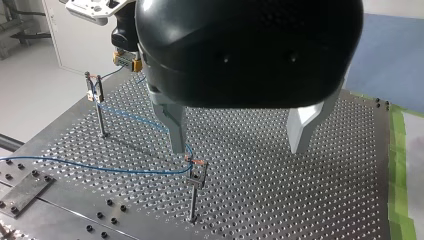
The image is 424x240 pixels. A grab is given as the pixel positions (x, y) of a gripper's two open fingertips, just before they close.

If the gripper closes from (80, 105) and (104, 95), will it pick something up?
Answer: No

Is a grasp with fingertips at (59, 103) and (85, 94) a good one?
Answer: No

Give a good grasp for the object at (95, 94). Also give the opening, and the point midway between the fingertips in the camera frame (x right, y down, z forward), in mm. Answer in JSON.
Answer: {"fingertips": [[84, 82], [105, 92]], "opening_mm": 59, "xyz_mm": [-249, -82, 635]}

